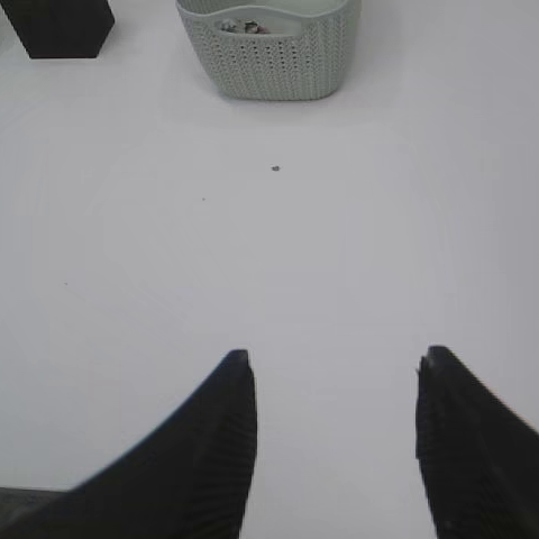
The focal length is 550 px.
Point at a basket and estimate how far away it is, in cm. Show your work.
Pixel: (272, 46)
Endpoints: (193, 50), (353, 50)
Size in pixels = 353 − 193 = 160 px
True size ≈ 13.8 cm
Depth = focal length × true size / size in pixels = 550 × 13.8 / 160 = 47.4 cm
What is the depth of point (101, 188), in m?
0.457
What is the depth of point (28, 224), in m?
0.437
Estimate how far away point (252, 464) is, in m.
0.111
